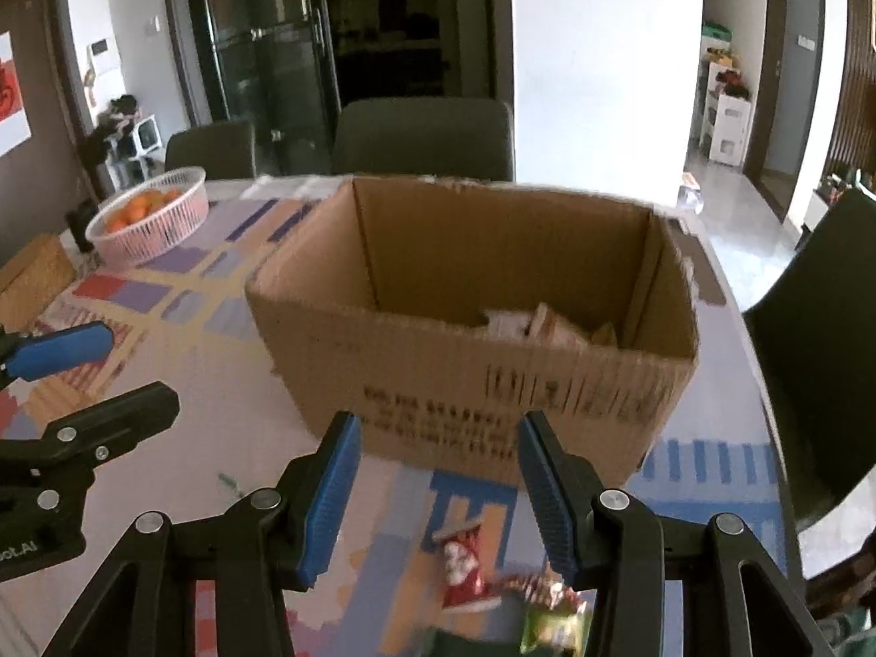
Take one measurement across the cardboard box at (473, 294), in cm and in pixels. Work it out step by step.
Real size ~ 19.7 cm
Edge pixels: (458, 471), (483, 185)
Size in the image = sqrt((483 - 458)**2 + (471 - 185)**2) = 287 px
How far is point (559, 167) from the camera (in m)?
1.31
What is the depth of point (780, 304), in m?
0.56
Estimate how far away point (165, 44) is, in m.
1.34
